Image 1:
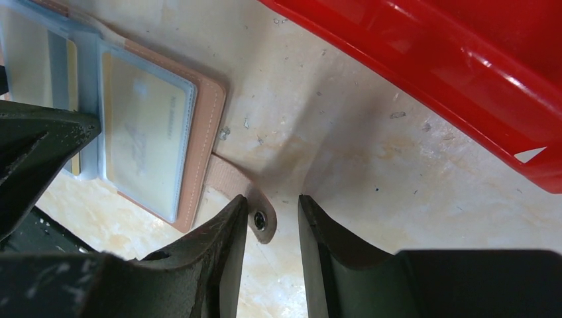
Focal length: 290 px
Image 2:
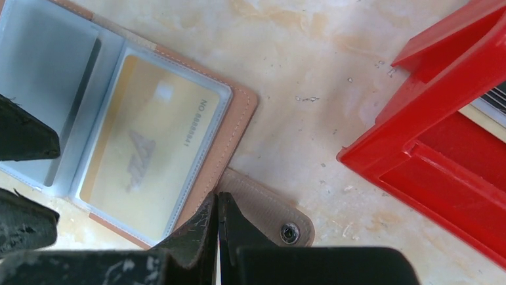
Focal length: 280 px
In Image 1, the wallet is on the left.
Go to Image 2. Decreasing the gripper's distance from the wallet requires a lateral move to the left.
